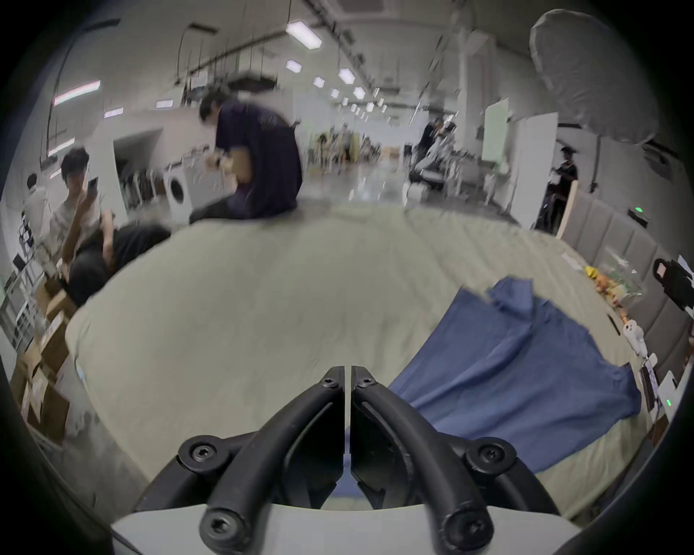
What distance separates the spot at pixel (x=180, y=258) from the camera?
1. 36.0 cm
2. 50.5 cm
2
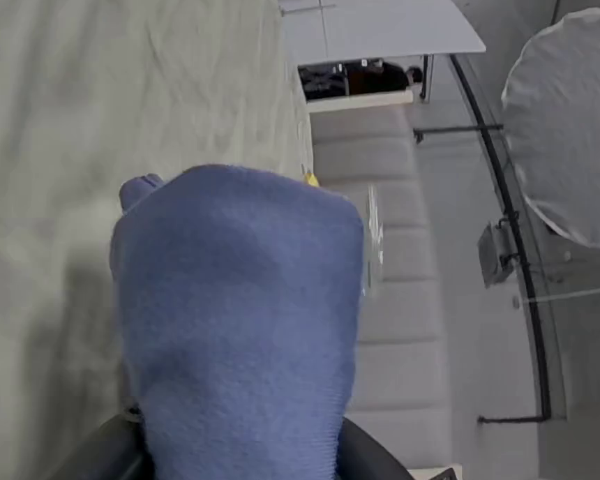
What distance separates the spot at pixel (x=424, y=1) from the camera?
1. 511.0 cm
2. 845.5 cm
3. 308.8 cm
3
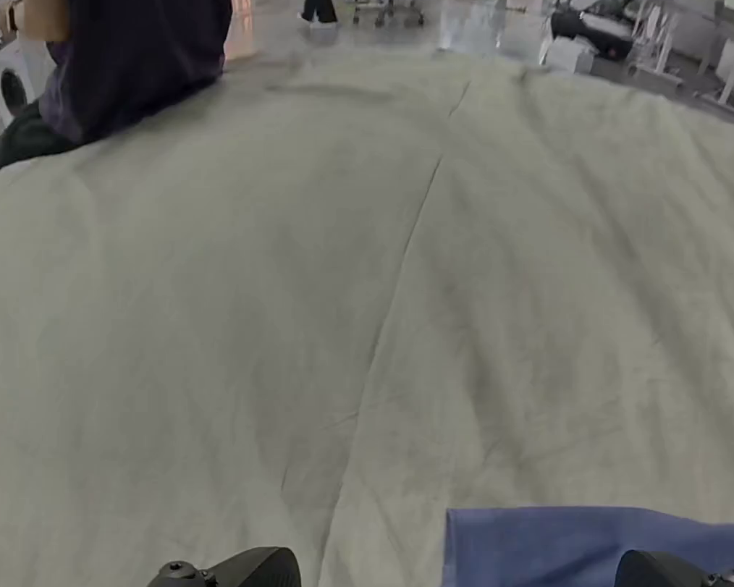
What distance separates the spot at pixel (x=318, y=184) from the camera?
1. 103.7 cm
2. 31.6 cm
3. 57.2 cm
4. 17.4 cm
2
